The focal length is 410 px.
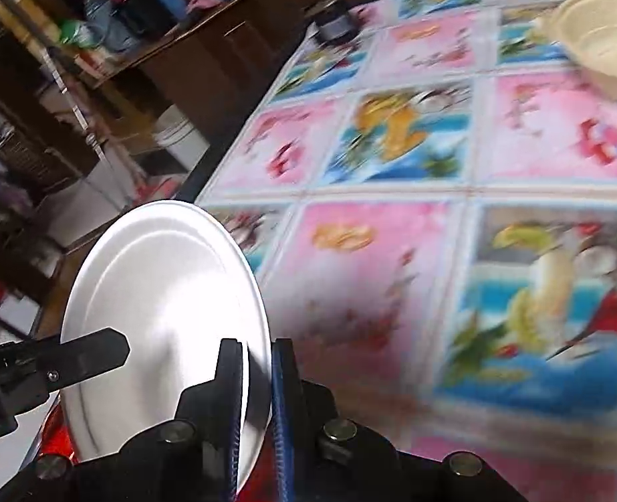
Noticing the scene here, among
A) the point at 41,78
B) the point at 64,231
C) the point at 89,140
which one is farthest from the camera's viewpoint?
the point at 41,78

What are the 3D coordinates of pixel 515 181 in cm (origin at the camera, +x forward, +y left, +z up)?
(25.6, -14.4, 4.6)

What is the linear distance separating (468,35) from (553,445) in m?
0.398

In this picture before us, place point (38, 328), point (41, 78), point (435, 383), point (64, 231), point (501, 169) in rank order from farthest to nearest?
point (41, 78)
point (64, 231)
point (38, 328)
point (501, 169)
point (435, 383)

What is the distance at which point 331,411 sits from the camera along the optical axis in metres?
0.091

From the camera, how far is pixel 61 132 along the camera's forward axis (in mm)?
3175

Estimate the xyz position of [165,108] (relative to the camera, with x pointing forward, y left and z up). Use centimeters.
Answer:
(206.6, 76.9, 78.5)

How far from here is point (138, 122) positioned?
207.2cm

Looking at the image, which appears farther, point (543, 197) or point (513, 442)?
point (543, 197)

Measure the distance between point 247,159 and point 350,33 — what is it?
0.781 ft

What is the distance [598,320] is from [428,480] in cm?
16.9

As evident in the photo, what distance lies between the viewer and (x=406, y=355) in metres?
0.228

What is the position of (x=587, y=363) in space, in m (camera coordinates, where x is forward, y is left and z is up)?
(0.170, -0.145, -0.056)

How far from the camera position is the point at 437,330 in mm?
227

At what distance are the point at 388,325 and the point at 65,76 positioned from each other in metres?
2.308

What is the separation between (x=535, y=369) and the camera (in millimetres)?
184

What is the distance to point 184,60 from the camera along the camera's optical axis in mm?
1454

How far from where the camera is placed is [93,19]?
1.441 metres

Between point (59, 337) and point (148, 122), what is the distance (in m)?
2.154

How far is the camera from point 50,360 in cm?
14.5

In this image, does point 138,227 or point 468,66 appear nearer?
point 138,227

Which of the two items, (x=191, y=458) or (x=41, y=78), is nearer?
(x=191, y=458)

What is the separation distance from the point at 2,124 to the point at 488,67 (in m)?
4.634
